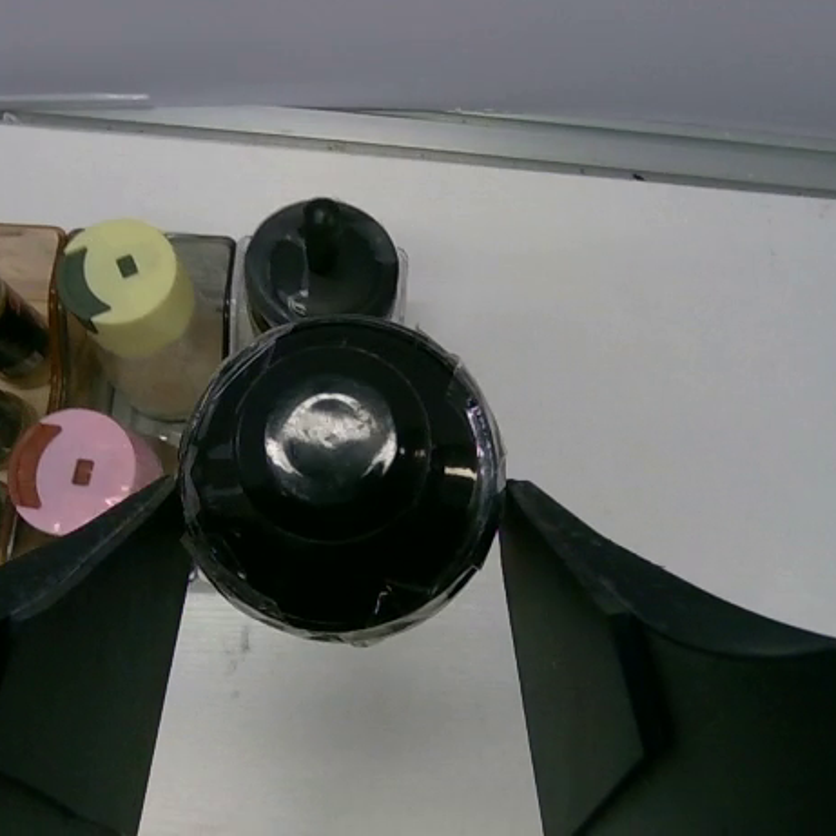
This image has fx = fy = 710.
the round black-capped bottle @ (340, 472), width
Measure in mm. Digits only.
60
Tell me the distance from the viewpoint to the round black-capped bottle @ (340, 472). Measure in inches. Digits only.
4.8
